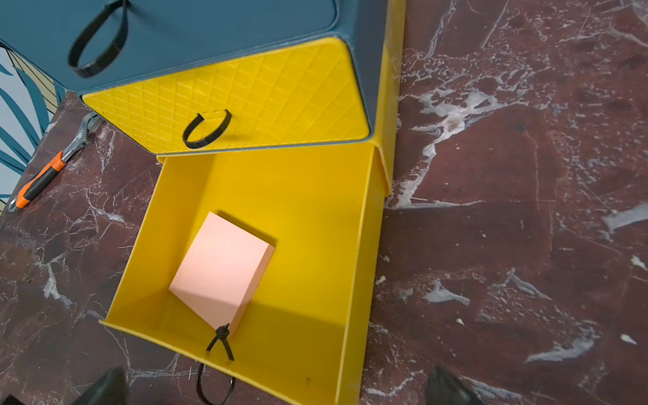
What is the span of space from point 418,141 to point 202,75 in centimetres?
18.0

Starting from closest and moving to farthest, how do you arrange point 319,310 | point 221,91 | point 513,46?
point 221,91 → point 319,310 → point 513,46

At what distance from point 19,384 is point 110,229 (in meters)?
0.179

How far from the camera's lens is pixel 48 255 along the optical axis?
1.204 ft

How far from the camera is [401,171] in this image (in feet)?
0.879

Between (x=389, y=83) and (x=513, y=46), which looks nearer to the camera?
(x=389, y=83)

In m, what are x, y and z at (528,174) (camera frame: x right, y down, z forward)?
(0.135, -0.018, 0.240)

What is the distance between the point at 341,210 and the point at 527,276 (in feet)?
0.407

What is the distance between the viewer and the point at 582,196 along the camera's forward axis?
22.6cm

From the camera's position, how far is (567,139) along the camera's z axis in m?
0.242

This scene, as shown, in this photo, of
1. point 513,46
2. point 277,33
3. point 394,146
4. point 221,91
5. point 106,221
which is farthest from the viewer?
point 106,221

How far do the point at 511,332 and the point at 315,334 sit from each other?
12.0cm

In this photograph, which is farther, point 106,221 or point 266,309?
point 106,221

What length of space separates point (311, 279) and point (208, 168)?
0.154 metres

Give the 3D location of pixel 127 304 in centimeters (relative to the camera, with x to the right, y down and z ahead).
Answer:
(-15.8, 7.7, 23.4)

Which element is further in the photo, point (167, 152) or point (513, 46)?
point (513, 46)

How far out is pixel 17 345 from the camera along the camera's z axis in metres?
0.320

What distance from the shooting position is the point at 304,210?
274 mm

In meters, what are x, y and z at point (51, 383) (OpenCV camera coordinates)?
(-0.280, 0.174, 0.285)

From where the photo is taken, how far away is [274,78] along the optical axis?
0.519 feet

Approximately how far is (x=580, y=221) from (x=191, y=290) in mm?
280

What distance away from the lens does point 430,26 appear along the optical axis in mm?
320

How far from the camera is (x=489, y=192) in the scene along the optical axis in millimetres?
242
